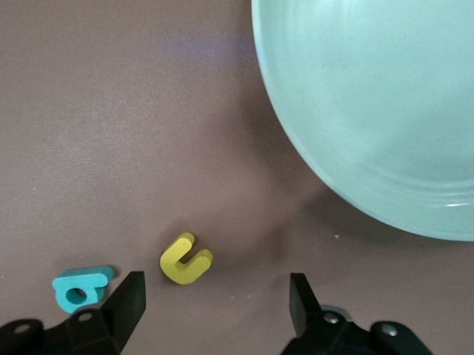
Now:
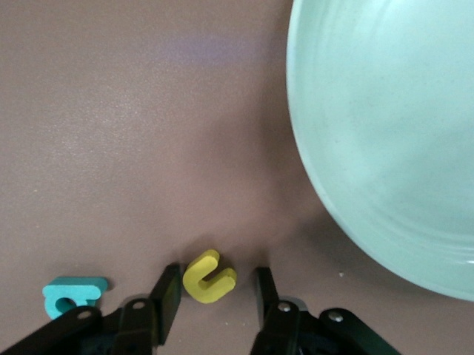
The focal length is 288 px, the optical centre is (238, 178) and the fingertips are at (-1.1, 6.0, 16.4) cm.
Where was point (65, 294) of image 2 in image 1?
[74, 285]
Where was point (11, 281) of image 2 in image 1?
[21, 278]
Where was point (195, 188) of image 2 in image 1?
[189, 176]
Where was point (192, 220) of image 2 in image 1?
[189, 205]
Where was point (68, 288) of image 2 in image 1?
[76, 278]
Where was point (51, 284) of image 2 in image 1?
[59, 276]
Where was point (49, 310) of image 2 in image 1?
[61, 303]
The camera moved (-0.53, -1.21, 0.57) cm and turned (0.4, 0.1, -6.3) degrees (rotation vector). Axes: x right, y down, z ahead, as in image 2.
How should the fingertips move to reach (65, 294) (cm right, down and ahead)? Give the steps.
Same point in image 1: (74, 285)
Lens distortion: small
Corrected for the turn = (74, 285) rotated by (-0.4, -0.1, 6.3) degrees = (62, 269)
Shift in y = 269 - 294 = -25 px
Pixels from centre = 269 - 178 = 91 px
Depth = (focal length * move down - pixels from centre * move ahead) / shift = (288 * (-1.21) - 91 * 0.57) / (-25) = (-348.48 - 51.87) / (-25) = -400.35 / (-25) = 16.0 cm
Right of the camera ≈ -9.8 cm
Down from the camera ≈ 6.6 cm
From the fingertips = (right, down, depth) - fingertips = (-9.8, 6.6, 16.0) - (-1.1, 6.0, 16.4) = (-8.7, 0.6, -0.4) cm
Between the fingers? no
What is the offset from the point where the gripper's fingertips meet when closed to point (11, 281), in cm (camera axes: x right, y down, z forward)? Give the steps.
Same point in image 1: (21, 278)
Lens distortion: small
Corrected for the turn = (21, 278) rotated by (-0.4, -0.1, 6.3) degrees = (10, 256)
Shift in y = 256 - 281 = -25 px
Pixels from centre = 256 - 178 = 78 px
Depth = (focal length * move down - pixels from centre * move ahead) / shift = (288 * (-1.21) - 78 * 0.57) / (-25) = (-348.48 - 44.46) / (-25) = -392.94 / (-25) = 15.7 cm
Right of the camera ≈ -12.6 cm
Down from the camera ≈ 5.7 cm
From the fingertips = (right, down, depth) - fingertips = (-12.6, 5.7, 15.7) - (-1.1, 6.0, 16.4) = (-11.5, -0.3, -0.7) cm
Between the fingers? no
